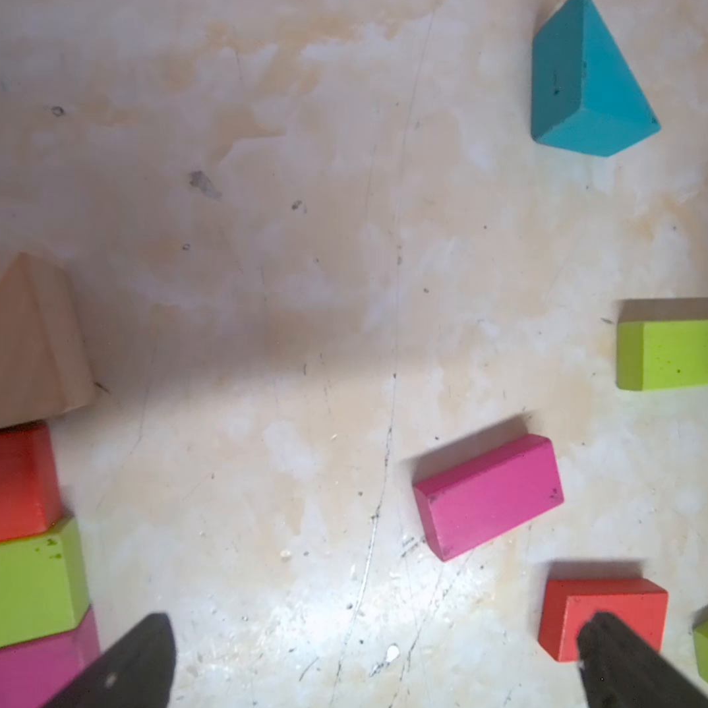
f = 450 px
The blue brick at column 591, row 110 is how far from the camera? ~0.166 m
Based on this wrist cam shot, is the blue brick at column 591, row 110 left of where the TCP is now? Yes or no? No
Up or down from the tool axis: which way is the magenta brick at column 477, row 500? Down
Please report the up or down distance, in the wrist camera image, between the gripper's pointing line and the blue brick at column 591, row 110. Up 0.099 m
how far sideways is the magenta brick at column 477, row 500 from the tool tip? Right 0.040 m
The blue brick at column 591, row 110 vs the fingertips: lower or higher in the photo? Higher
